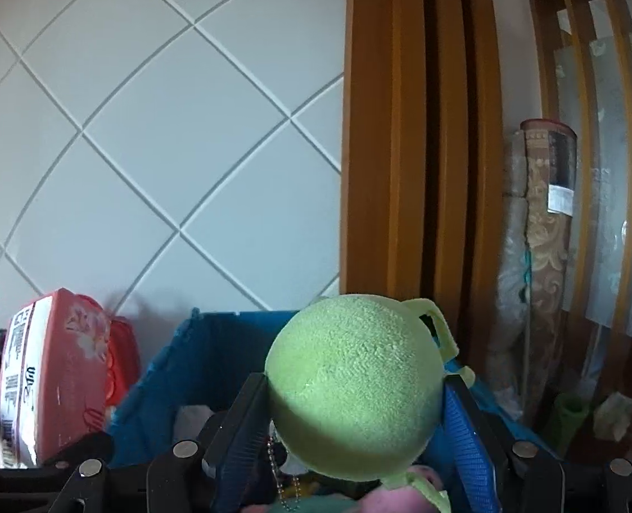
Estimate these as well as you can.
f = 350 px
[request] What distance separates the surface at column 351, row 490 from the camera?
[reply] 33.0 centimeters
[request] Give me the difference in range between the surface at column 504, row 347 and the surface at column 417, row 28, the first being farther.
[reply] 21.4 centimeters
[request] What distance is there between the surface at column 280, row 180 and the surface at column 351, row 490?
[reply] 75.0 centimeters
